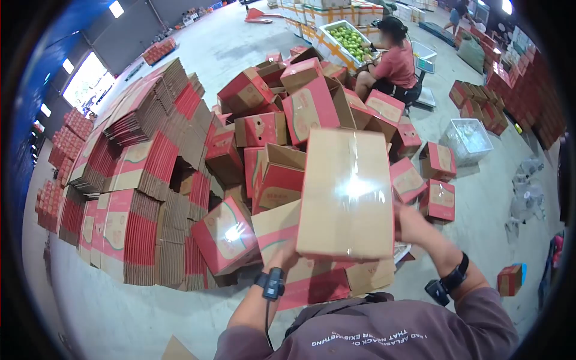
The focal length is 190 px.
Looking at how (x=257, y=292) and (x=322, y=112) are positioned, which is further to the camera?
(x=322, y=112)

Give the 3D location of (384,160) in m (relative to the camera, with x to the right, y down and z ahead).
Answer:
(0.190, -0.041, 0.340)

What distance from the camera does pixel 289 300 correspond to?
0.518m

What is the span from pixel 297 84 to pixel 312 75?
0.463ft

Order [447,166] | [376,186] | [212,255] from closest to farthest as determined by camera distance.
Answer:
1. [376,186]
2. [212,255]
3. [447,166]

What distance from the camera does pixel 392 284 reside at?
1.598 ft

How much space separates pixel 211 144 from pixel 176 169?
34.3 cm

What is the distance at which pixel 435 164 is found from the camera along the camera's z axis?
3.716ft

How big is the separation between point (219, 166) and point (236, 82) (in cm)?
55.5

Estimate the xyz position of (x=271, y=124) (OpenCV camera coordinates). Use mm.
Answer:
(-98, -282, 883)

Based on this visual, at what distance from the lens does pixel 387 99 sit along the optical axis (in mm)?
1135

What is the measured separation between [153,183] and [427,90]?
9.157ft

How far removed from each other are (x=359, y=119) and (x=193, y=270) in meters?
1.248

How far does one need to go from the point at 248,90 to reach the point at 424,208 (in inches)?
57.96

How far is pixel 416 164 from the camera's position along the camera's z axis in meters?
1.343

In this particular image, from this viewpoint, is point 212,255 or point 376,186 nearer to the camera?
point 376,186

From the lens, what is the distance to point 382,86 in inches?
53.04

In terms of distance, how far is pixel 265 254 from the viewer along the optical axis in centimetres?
60.1

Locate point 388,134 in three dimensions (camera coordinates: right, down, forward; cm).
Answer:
(67.9, -32.2, 113.0)

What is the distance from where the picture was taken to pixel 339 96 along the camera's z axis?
868 millimetres

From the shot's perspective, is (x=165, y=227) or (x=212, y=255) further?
(x=212, y=255)

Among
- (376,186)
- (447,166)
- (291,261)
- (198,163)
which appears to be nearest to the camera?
(376,186)

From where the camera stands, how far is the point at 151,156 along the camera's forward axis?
60.3cm
